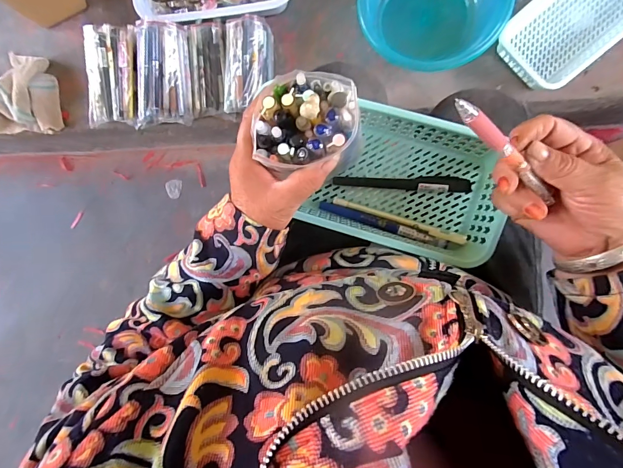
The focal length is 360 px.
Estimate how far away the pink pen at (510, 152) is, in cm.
24.9
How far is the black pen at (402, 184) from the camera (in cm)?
38.8
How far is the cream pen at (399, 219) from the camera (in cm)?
38.9
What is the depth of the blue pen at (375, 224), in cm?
38.8
